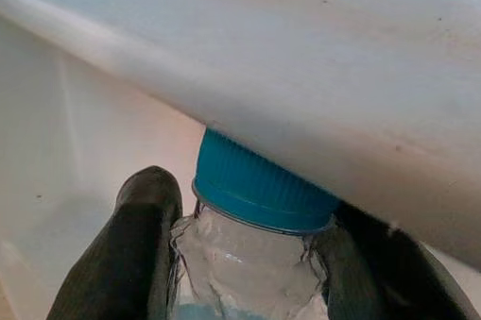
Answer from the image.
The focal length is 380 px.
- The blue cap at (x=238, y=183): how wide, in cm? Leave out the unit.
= 1.2
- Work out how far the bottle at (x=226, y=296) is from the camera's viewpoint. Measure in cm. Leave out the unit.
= 7.9
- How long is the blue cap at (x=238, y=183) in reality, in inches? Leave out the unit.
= 1.1
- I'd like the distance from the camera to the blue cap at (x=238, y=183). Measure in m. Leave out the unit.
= 0.071
